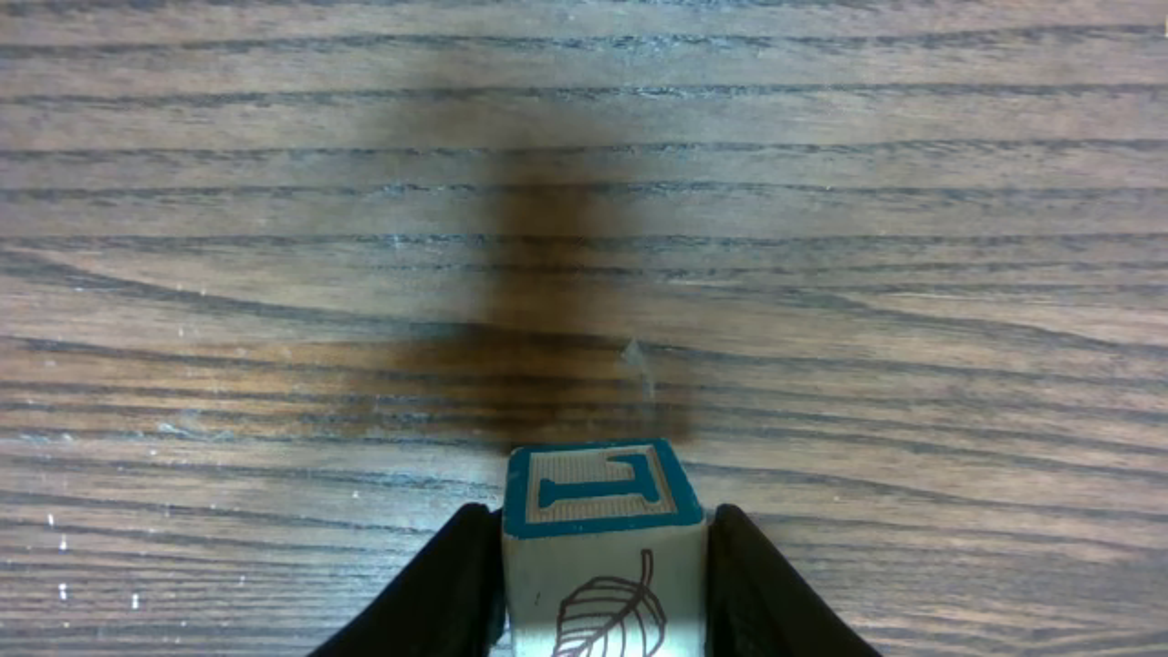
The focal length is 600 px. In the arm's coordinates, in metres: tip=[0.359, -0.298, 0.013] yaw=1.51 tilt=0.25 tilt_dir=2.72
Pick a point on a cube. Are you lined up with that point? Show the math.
Cube: pixel (603, 510)
Going straight down, the gripper lands at: (579, 539)
Error right in the picture ≈ 0.003 m
Error up in the picture ≈ 0.010 m
Picture right, in the arm's axes = (cos(yaw), sin(yaw)) = (cos(1.51), sin(1.51)) = (0.061, 0.998)
Picture up, in the arm's axes = (-sin(yaw), cos(yaw)) = (-0.998, 0.061)
Move = error right · picture right + error up · picture up = 0.003 · (0.061, 0.998) + 0.010 · (-0.998, 0.061) = (-0.010, 0.004) m
Goal = tip + move = (0.359, -0.298) + (-0.010, 0.004) = (0.349, -0.294) m
Distance to move = √((-0.010)² + 0.004²) = 0.011 m
Lined up (within 0.02 m)? 0.011 < 0.02, so yes
